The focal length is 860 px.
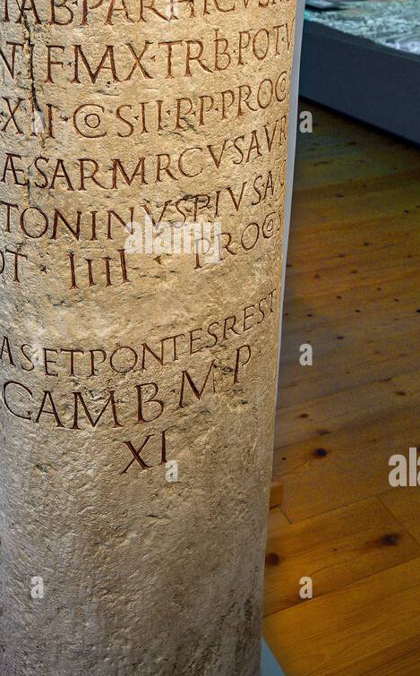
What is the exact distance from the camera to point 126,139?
46.8 inches

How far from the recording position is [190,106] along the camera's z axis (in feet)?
3.97

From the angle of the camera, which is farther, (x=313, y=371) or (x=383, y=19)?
(x=383, y=19)

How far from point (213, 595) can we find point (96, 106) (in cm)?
96

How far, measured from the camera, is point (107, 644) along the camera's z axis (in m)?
1.57

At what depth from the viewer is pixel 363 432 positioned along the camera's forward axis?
3.22 m

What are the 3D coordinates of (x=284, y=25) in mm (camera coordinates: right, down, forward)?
(116, -488, 1320)

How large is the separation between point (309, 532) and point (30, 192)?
1.85 metres

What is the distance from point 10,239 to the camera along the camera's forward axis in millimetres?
1273

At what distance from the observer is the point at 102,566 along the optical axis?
1500 mm

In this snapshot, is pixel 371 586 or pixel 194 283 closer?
pixel 194 283

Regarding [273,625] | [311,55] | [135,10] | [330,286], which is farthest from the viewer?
[311,55]

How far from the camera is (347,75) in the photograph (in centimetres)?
687

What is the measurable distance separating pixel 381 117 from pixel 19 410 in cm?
578

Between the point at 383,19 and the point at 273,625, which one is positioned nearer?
the point at 273,625

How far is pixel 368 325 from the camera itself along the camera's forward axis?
393 cm

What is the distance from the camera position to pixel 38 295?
1289 millimetres

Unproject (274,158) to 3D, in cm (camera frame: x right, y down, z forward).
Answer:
(11, -30, 141)

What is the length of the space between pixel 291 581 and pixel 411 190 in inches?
140

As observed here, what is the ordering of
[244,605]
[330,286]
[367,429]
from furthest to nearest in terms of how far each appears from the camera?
1. [330,286]
2. [367,429]
3. [244,605]

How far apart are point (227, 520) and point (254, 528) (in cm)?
11

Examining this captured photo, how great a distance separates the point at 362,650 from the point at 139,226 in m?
1.60

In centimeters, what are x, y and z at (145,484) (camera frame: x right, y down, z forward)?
(-11, 24, 145)
